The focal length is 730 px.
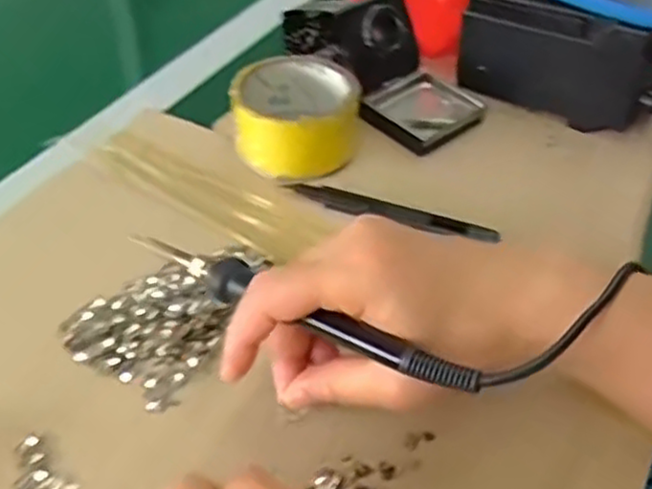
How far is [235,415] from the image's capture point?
0.37 m

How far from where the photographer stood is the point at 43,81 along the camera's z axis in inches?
48.00

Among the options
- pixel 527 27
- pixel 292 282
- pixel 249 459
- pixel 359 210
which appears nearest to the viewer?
pixel 292 282

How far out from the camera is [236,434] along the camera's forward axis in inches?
14.31

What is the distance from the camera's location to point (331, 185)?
0.49 m

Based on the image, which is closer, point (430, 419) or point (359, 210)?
point (430, 419)

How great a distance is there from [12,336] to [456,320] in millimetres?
249

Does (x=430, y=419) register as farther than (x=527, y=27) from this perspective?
No

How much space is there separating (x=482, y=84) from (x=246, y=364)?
1.107 ft

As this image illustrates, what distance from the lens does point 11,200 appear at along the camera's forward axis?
1.581 ft

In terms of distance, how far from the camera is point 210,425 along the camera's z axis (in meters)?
0.37

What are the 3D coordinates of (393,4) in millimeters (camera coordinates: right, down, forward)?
(50, -181, 543)

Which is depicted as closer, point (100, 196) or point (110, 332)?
point (110, 332)

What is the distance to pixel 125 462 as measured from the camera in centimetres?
35.5

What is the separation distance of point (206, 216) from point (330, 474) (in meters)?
0.20

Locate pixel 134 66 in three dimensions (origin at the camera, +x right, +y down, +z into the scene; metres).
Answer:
(-0.318, -0.296, 1.223)

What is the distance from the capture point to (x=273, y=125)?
1.568 feet

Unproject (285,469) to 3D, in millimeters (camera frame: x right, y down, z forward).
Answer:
(-19, 108, 351)

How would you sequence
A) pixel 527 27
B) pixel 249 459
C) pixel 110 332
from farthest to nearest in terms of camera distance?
pixel 527 27 → pixel 110 332 → pixel 249 459

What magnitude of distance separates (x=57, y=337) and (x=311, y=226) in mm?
164

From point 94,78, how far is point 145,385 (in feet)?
3.13

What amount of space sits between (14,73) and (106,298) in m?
0.92

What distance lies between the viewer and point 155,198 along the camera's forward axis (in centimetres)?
49.3
